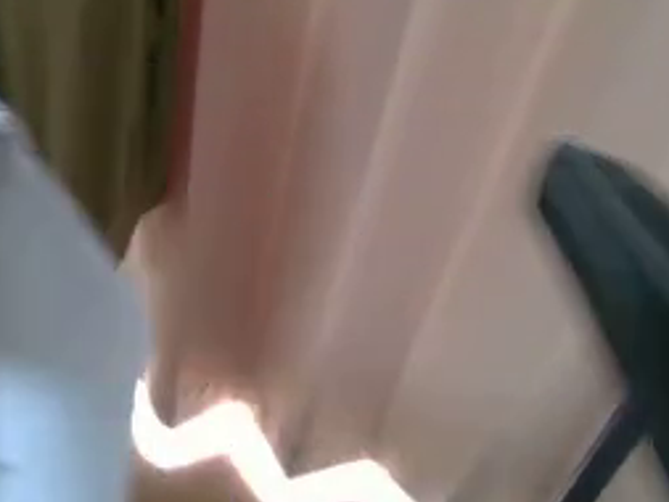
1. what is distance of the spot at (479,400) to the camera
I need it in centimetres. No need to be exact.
101
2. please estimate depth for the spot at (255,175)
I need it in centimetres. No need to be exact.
84
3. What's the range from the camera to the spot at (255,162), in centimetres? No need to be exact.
83
